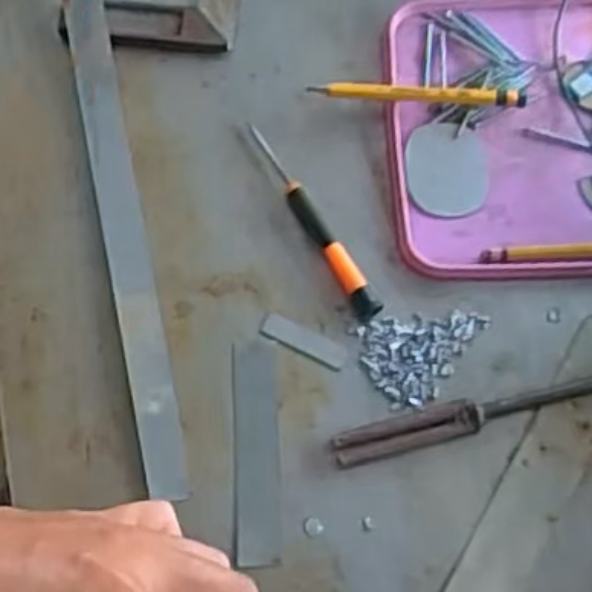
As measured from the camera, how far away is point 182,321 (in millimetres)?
568

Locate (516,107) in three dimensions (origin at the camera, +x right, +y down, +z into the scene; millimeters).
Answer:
(136, -117, 611)

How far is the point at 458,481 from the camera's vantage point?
0.550 m

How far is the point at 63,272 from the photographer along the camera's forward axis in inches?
22.56

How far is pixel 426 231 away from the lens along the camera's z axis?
0.588 meters

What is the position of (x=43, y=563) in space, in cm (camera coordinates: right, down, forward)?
(-8.4, 8.9, 30.7)

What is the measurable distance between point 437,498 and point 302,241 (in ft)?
0.561

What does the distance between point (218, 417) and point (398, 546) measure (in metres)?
0.126

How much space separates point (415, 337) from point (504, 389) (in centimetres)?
5.9

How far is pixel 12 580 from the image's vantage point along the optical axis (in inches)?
11.85

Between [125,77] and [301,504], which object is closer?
[301,504]

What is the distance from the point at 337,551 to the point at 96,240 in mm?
236

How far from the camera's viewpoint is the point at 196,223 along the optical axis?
58.5 cm

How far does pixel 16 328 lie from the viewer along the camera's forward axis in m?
0.560

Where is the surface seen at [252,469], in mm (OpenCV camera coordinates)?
(-25, 100, 546)

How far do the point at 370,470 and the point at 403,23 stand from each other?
0.289 metres

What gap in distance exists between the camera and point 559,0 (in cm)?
63.4

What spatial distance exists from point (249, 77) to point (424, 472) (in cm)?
27.3

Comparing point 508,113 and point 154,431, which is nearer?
point 154,431

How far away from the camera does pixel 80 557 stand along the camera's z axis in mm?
309

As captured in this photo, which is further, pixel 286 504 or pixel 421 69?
pixel 421 69
